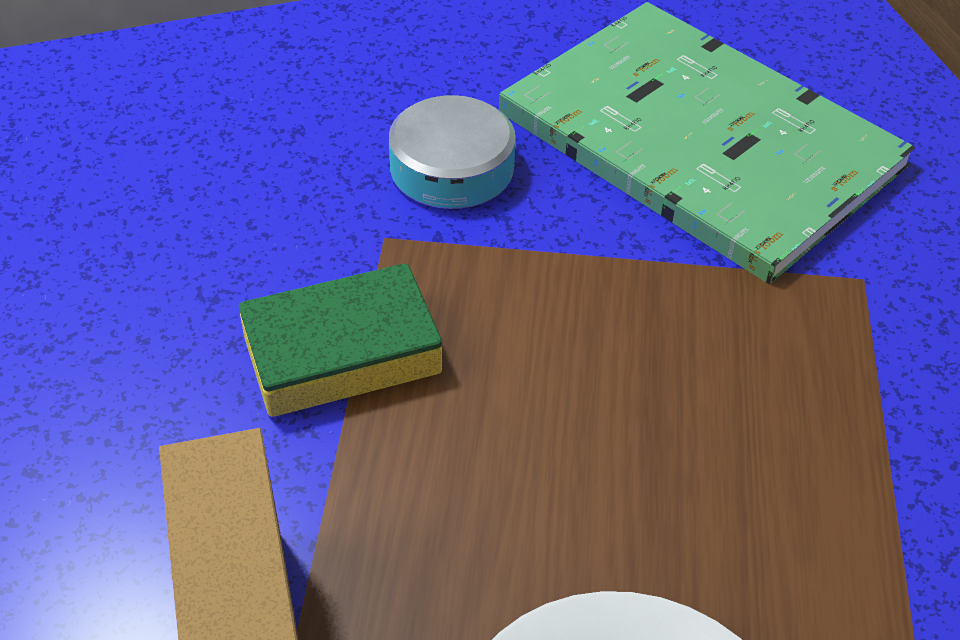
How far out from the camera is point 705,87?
2.976 feet

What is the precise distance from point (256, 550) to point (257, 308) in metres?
0.215

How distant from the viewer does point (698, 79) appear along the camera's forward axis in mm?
913

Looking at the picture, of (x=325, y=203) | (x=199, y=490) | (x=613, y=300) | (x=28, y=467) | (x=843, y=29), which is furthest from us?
(x=843, y=29)

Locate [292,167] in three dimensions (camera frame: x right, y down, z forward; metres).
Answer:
(-0.129, -0.105, 0.868)

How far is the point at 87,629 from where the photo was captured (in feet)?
2.072

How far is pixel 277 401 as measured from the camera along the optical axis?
711mm

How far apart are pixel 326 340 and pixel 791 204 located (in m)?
0.322

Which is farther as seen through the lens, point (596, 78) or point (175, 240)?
point (596, 78)

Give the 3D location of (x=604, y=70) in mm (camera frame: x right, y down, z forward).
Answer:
(91, -182, 918)

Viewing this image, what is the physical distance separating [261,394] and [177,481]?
159 mm

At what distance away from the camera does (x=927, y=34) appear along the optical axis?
7.908 ft

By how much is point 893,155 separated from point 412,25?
0.375 meters

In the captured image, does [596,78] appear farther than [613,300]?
Yes

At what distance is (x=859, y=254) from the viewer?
82.1cm

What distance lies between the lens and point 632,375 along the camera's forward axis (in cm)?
74.8

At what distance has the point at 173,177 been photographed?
0.858m

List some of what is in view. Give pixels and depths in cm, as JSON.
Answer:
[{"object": "can", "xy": [452, 152], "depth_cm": 82.8}]
